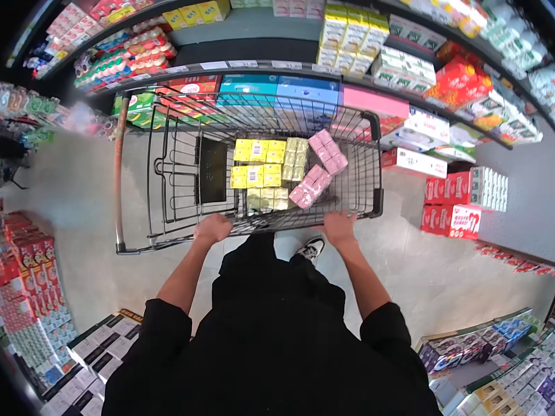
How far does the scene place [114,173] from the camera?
427mm

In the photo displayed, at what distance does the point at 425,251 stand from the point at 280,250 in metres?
0.989

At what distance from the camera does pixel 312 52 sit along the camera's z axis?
51.9cm

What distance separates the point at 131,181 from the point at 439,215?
195.0 centimetres

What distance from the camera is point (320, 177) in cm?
72.1

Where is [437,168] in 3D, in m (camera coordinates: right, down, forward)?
(0.874, -0.223, 0.919)

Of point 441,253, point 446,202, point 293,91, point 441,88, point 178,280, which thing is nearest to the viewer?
point 178,280

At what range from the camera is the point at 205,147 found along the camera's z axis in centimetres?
67.8

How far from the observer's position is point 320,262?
1.200 meters

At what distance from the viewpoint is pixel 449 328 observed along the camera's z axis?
45.59 inches

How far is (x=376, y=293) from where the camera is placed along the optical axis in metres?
0.356

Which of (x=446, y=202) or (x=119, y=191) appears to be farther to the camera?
(x=446, y=202)

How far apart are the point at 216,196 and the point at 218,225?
9.62 inches

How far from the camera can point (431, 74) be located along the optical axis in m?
0.418

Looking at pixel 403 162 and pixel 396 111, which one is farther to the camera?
pixel 403 162

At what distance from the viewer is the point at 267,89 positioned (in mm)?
815

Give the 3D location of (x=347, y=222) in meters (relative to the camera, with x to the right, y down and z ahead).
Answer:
(0.177, 0.036, 0.521)

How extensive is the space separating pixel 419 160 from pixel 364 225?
0.515 m

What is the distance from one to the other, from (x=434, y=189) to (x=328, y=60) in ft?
3.423

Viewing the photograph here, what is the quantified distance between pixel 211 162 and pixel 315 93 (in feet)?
1.688

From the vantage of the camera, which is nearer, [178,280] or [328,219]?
[178,280]

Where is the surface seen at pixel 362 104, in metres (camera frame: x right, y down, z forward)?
(0.304, -0.384, 0.672)

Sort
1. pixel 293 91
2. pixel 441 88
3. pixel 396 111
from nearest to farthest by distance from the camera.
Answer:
pixel 441 88, pixel 396 111, pixel 293 91
